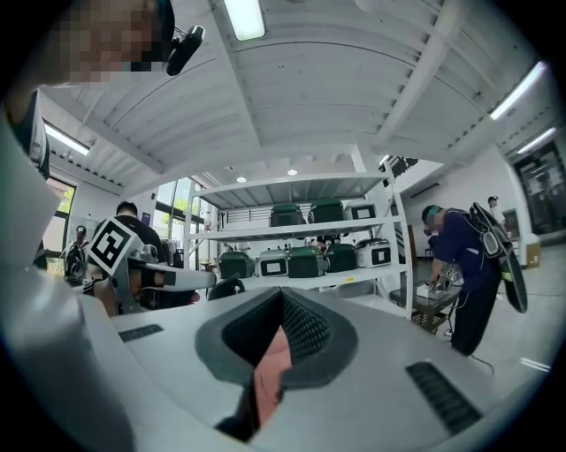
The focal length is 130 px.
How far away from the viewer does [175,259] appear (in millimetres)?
3880

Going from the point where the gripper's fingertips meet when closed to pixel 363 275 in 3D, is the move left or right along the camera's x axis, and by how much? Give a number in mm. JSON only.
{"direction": "right", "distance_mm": 615}

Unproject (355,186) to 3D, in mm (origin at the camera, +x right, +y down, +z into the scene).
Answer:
(742, -392, 1269)

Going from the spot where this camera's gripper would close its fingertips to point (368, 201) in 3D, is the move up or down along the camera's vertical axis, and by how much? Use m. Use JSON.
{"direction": "up", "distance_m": 0.273}

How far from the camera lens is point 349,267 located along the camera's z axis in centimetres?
110.8

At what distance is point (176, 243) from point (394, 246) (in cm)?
621.9

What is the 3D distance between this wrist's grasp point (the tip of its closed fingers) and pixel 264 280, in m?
1.081

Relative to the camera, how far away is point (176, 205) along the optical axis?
467.3 cm

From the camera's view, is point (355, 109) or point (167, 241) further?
point (167, 241)

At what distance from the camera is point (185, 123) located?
4.174 feet

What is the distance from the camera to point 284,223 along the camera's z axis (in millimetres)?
1199

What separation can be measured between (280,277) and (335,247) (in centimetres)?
56.8

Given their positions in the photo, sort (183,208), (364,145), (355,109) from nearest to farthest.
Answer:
1. (355,109)
2. (364,145)
3. (183,208)

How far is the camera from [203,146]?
5.874ft

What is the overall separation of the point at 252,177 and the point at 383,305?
5.680m

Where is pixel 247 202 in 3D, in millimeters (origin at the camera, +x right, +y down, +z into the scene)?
(-451, -265, 1592)

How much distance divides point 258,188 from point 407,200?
16.587 feet

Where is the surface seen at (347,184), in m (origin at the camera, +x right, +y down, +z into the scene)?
(0.620, -0.395, 1.209)

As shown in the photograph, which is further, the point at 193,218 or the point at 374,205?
the point at 193,218

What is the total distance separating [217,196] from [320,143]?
5.106ft

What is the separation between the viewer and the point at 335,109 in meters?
1.317

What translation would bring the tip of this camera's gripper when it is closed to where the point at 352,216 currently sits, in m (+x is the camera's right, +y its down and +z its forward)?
(0.649, -0.123, 1.063)

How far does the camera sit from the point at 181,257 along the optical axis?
175.98 inches

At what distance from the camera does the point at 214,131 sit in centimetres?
155.4

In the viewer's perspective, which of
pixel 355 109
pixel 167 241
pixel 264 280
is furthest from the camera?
pixel 167 241

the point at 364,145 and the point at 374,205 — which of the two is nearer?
the point at 374,205

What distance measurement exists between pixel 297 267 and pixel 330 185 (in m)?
0.839
